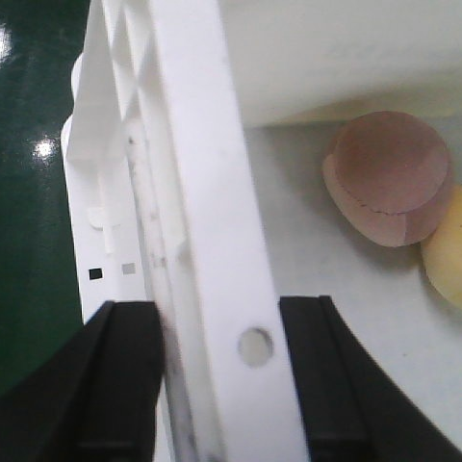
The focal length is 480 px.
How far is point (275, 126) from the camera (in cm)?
33.6
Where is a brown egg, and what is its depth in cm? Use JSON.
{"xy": [387, 177], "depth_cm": 29.3}
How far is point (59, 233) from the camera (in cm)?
31.2
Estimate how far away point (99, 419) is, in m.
0.076
